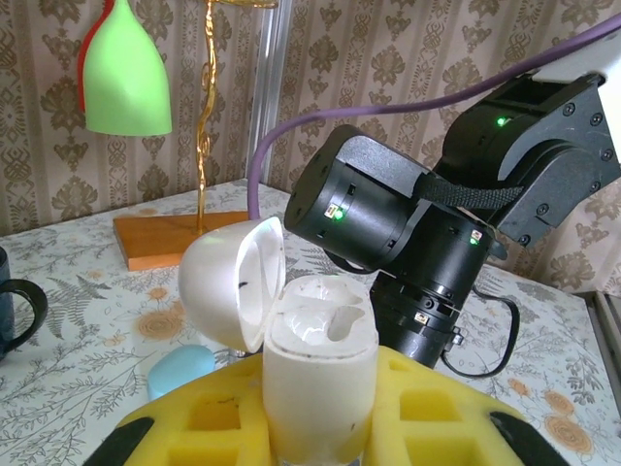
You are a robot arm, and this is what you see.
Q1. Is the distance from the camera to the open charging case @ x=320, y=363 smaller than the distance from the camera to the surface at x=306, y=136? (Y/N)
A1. Y.

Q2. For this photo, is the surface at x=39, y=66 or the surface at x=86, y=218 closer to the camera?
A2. The surface at x=39, y=66.

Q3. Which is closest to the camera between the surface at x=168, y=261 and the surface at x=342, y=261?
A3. The surface at x=342, y=261.

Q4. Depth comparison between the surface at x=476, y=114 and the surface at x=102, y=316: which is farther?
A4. The surface at x=102, y=316.

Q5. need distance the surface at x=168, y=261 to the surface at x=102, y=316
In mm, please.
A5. 116 mm.

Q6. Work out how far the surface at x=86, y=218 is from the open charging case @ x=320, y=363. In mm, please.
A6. 608 mm.

